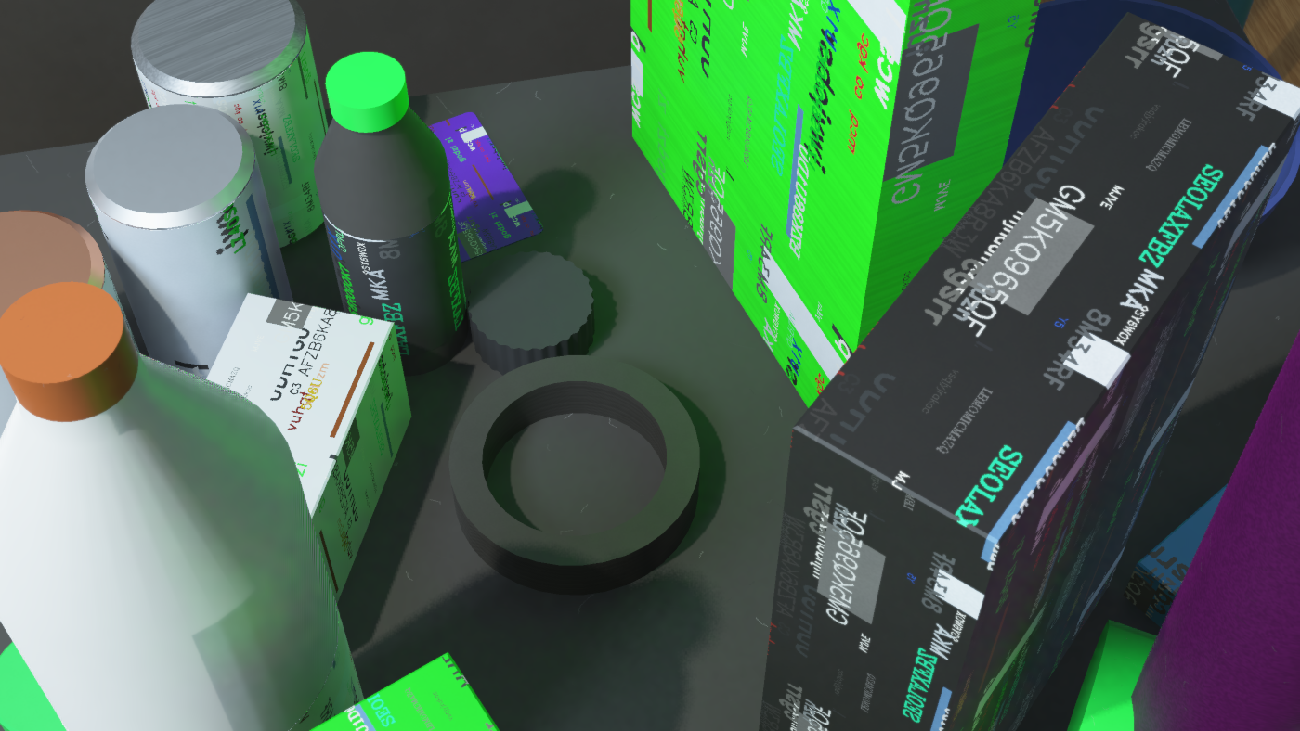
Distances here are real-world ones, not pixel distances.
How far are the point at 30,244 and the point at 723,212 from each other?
0.289 meters

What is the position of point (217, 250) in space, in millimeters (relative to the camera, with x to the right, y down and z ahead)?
(-170, -45, 720)

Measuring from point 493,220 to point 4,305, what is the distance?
0.797 ft

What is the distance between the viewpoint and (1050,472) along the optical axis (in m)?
0.440

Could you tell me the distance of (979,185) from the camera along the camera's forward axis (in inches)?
26.24

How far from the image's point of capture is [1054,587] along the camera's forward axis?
572 mm

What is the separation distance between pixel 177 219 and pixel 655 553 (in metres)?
0.228

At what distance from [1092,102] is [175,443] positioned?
0.265m

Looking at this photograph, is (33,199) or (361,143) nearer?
(361,143)

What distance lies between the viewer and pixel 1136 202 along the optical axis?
19.25 inches

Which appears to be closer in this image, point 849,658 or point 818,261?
point 849,658

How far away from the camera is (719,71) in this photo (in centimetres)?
74.6

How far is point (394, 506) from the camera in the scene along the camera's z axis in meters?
0.765

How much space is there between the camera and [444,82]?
1314mm

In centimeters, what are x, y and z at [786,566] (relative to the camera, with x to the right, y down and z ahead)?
(3.7, 5.5, 49.9)

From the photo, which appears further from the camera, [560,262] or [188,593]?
[560,262]

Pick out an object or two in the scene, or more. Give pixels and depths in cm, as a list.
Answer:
- can (246, 84): 76.0 cm
- bottle (391, 212): 71.7 cm

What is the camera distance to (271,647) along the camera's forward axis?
503mm
